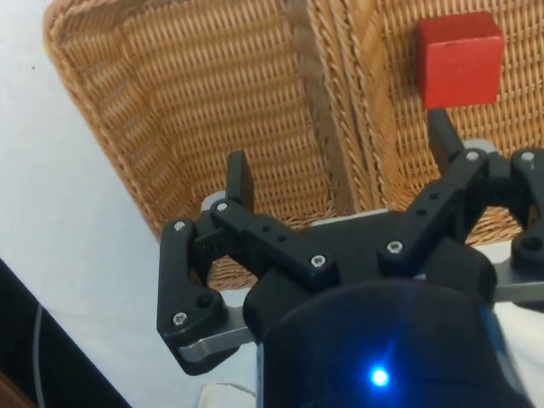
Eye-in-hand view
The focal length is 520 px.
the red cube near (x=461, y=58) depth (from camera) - 35.4 centimeters
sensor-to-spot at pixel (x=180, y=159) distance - 48.4 centimeters
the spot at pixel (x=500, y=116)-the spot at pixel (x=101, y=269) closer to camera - The spot at pixel (x=500, y=116)
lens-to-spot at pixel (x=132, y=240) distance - 57.0 centimeters
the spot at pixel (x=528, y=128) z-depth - 44.5 centimeters
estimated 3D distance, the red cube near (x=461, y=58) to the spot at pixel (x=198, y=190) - 26.7 centimeters
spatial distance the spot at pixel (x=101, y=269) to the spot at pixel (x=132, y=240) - 6.6 centimeters
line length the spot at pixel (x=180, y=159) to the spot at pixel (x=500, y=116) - 28.3 centimeters
